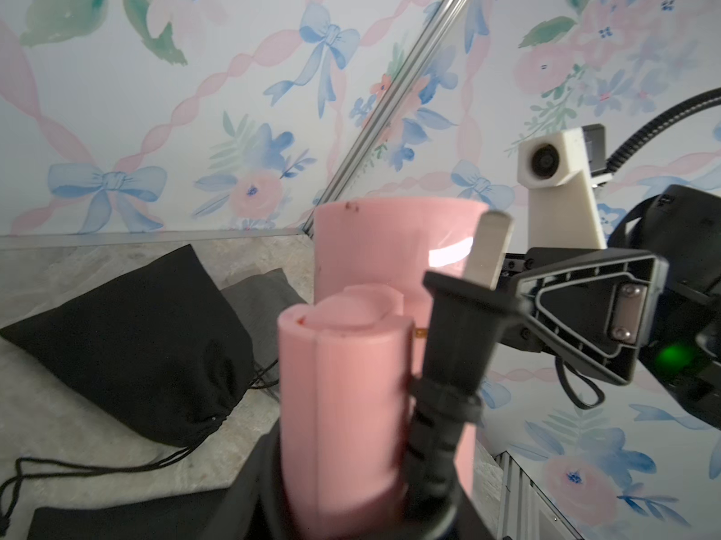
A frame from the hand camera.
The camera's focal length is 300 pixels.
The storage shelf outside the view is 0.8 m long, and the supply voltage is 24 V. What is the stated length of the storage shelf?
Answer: The stated length of the storage shelf is 0.8 m.
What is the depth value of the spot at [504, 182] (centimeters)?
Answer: 64.8 centimetres
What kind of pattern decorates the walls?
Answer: The walls are decorated with a pattern of flowers, ribbons and bows.
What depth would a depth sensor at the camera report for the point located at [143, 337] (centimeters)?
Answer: 29.4 centimetres
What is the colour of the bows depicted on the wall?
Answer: Light blue
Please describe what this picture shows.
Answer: The picture shows pink, rounded objects in the centre foreground, dark drawstring pouches on a pale surface to the left, and robotic equipment to the right, against patterned walls.
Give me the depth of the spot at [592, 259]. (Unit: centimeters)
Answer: 15.4 centimetres
